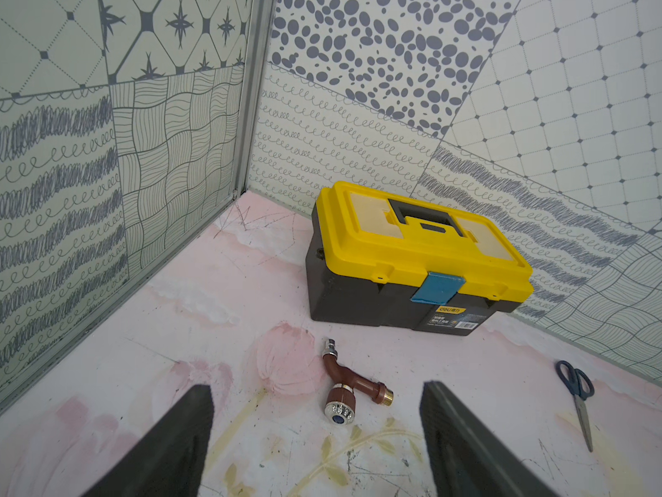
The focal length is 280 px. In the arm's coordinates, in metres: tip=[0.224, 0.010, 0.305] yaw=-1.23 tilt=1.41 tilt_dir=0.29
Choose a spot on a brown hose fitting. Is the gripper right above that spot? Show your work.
Brown hose fitting: pixel (339, 409)
Spot straight below the gripper: below the picture
Gap right in the picture ≈ 0.110 m
Gap up in the picture ≈ 0.120 m
Picture right, in the arm's axes = (cos(yaw), sin(yaw)) = (cos(-1.23), sin(-1.23)) = (0.334, -0.942)
Picture up, in the arm's axes = (-sin(yaw), cos(yaw)) = (0.942, 0.334)
Move = gap right × picture right + gap up × picture up = 0.110 × (0.334, -0.942) + 0.120 × (0.942, 0.334) = (0.150, -0.064) m
Goal = tip + move = (0.224, 0.010) + (0.150, -0.064) = (0.374, -0.054) m
Length of the move = √(0.150² + (-0.064)²) = 0.163 m
Lined up (within 0.02 m)? 0.163 ≥ 0.02, so no
